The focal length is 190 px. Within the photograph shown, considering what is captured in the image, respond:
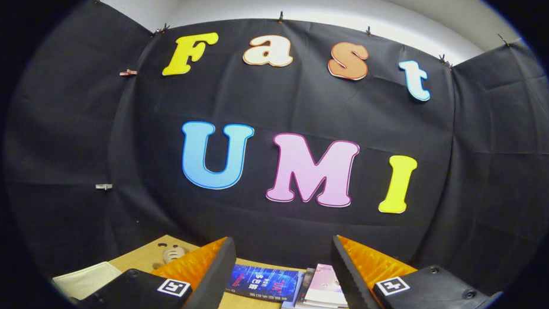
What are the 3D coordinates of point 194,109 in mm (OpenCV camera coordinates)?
(-397, -256, 889)

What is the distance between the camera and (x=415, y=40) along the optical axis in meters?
0.78

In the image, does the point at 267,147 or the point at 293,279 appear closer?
the point at 293,279

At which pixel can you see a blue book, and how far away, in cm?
(264, 284), 48.3 cm

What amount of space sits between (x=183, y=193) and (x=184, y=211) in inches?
3.99

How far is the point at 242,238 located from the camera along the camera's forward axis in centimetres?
78.3

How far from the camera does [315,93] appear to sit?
2.642 feet

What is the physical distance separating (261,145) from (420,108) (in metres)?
0.81

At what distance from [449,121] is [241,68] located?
1.14 metres

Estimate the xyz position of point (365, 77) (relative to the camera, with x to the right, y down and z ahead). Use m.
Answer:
(0.425, -0.428, 0.791)

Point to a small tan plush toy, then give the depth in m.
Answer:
[172,251], 0.596 m

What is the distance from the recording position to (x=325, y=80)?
0.81 meters

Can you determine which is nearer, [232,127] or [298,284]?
[298,284]

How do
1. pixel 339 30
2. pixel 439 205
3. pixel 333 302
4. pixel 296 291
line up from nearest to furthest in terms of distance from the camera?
pixel 333 302, pixel 296 291, pixel 439 205, pixel 339 30

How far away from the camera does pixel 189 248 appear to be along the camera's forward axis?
29.14 inches

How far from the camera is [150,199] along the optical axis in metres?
0.92

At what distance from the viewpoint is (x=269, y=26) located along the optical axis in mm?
880

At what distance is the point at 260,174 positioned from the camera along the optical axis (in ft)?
2.65

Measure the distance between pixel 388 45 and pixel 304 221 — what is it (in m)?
1.16
